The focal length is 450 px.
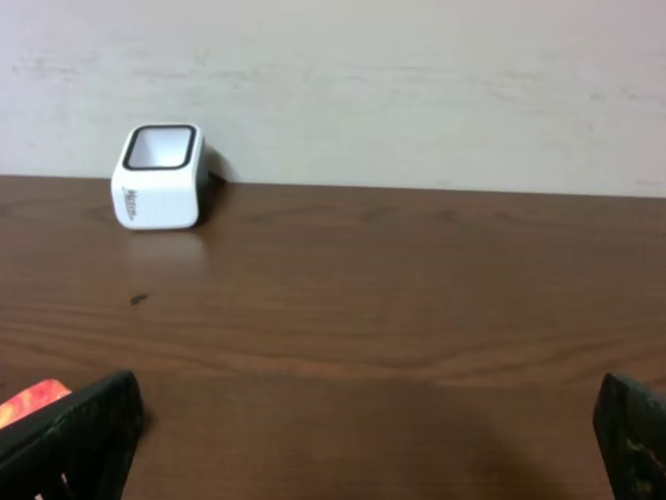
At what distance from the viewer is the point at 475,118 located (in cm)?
55.3

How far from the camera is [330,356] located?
34.0cm

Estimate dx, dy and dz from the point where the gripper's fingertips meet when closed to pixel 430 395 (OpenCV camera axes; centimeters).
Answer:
(6.1, 6.5, 21.1)

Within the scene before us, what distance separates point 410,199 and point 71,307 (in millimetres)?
388

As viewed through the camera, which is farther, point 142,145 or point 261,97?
point 261,97

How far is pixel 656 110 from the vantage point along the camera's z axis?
0.524 m

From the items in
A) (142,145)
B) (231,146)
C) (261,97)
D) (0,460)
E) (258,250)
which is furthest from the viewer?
(231,146)

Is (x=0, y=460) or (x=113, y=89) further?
(x=113, y=89)

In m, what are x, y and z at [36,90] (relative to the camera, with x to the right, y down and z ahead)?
(-0.376, -0.202, 0.594)

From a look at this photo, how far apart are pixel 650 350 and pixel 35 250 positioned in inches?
22.64

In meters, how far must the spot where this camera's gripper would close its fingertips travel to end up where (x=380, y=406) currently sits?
0.217

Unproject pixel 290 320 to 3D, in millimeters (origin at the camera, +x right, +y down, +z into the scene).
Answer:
(-34, 58, 377)

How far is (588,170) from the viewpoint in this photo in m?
0.570

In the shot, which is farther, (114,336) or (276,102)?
(276,102)

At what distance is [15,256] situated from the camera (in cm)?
46.7

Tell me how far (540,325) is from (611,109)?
336mm

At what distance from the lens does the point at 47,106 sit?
603mm

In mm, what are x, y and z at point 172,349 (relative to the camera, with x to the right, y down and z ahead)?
(-121, 75, 350)

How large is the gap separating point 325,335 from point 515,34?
16.05 inches

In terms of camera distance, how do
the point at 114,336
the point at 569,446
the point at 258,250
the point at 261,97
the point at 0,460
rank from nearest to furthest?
the point at 0,460 < the point at 569,446 < the point at 114,336 < the point at 258,250 < the point at 261,97

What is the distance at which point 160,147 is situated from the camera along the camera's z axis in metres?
0.527

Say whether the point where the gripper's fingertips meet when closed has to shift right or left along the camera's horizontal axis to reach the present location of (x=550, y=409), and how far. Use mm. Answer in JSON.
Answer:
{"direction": "right", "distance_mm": 140}

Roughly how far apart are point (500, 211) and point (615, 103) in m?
0.193

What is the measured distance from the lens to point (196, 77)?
1.851ft

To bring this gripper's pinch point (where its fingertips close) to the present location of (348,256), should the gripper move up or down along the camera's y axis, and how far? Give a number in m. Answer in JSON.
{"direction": "up", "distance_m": 0.028}

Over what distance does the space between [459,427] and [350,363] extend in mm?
90

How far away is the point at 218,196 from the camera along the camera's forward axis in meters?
0.590
